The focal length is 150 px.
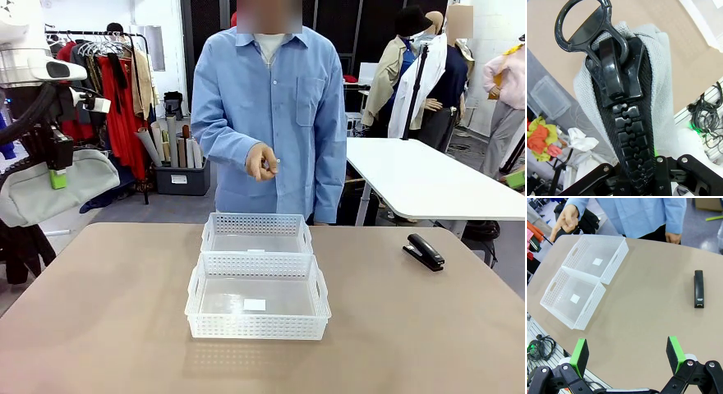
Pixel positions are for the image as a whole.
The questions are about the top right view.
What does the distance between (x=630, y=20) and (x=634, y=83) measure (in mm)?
354

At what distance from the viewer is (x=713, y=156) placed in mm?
751

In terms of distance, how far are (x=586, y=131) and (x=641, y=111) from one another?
5.098 ft

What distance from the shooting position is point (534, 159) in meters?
1.77

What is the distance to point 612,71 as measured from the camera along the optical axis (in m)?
0.08

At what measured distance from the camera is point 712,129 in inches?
24.72

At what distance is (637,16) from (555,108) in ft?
4.38

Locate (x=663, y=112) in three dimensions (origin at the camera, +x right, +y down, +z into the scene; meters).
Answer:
(0.032, 0.012, 0.122)

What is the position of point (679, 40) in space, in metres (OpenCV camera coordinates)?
(0.155, -0.166, 0.396)

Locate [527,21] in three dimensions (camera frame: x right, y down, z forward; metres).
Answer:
(-0.300, -0.233, 0.354)

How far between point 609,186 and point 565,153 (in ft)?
5.67

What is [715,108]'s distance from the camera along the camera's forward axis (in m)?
0.62

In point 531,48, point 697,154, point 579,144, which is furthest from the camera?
point 579,144

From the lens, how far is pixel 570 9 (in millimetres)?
353

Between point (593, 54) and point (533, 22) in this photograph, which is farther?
point (533, 22)

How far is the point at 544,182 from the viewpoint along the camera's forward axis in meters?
1.88

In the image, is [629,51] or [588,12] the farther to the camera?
[588,12]

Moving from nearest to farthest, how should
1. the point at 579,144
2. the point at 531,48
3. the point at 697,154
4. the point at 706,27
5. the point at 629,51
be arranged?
the point at 629,51 < the point at 706,27 < the point at 531,48 < the point at 697,154 < the point at 579,144

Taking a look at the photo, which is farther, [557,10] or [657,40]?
[557,10]

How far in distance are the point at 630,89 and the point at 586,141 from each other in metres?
1.60

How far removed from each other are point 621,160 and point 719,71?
48.6 centimetres

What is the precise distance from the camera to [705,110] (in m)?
0.62

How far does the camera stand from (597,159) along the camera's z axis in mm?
1668
